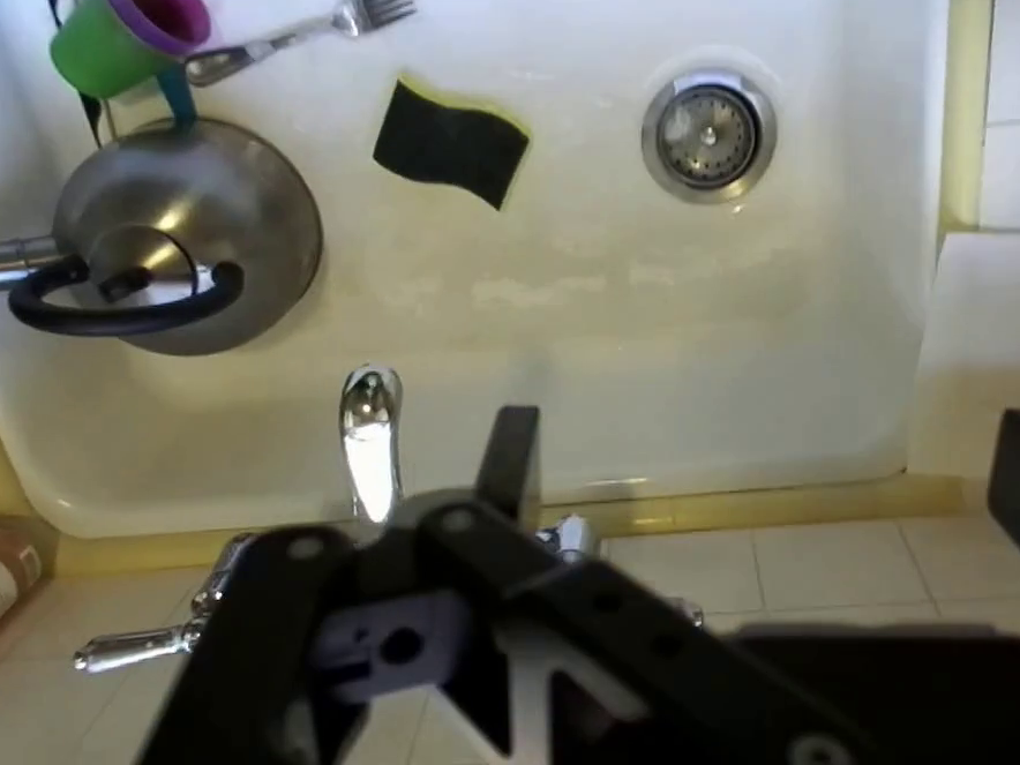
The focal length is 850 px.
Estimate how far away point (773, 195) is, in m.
0.72
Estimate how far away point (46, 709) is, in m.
0.57
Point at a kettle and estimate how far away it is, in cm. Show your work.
Position in the image: (181, 247)
Opposite edges: (73, 172), (195, 354)
Size in the image = √((195 − 73)² + (354 − 172)²) = 219 px
Actual size ≈ 16.1 cm
Depth = focal length × actual size ÷ size in the image = 850 × 16.1 ÷ 219 = 62.5 cm
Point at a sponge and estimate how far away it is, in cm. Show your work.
Position in the image: (454, 145)
Opposite edges: (384, 119), (516, 171)
Size in the image = √((516 − 384)² + (171 − 119)²) = 142 px
Actual size ≈ 11.7 cm
Depth = focal length × actual size ÷ size in the image = 850 × 11.7 ÷ 142 = 70.0 cm
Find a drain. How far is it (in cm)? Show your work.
Position in the image: (710, 117)
Opposite edges: (642, 136), (774, 136)
Size in the image = 774 − 642 = 132 px
Actual size ≈ 11.0 cm
Depth = focal length × actual size ÷ size in the image = 850 × 11.0 ÷ 132 = 70.8 cm
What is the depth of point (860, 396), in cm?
68.2
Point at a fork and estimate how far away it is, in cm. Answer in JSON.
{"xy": [372, 10], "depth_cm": 66.8}
